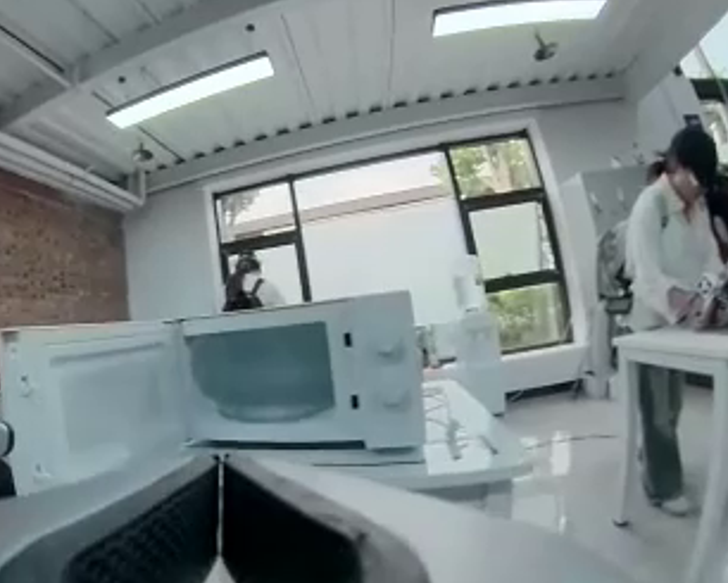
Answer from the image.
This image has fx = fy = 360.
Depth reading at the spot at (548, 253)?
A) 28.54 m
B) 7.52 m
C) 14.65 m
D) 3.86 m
D
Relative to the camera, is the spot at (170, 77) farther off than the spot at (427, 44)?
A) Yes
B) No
B
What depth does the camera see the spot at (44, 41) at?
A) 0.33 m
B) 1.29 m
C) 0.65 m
B
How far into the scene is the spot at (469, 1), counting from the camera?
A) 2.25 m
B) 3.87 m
A
